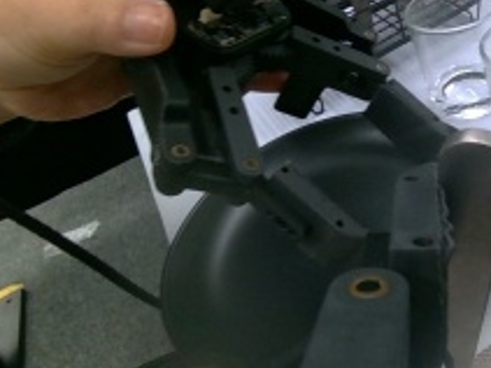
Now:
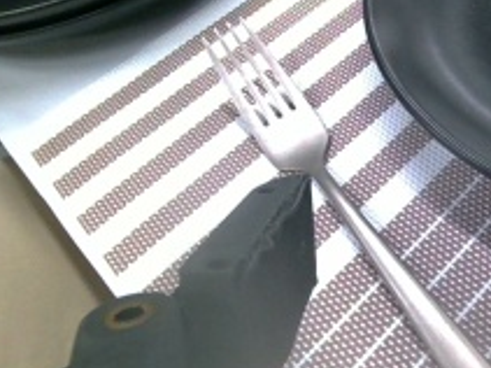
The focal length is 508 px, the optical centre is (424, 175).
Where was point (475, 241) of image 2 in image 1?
out of view
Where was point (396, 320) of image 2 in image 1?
out of view
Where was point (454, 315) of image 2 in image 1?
out of view
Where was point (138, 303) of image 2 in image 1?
on the gripper
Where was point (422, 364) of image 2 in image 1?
out of view
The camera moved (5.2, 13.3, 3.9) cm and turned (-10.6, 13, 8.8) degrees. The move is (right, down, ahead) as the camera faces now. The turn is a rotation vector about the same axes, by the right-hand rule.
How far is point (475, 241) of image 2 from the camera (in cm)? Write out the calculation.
In image 1: out of view, so can't triangulate
Depth ≈ 15.6 cm
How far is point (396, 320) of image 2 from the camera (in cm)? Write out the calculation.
In image 1: out of view, so can't triangulate
Depth ≈ 14.6 cm
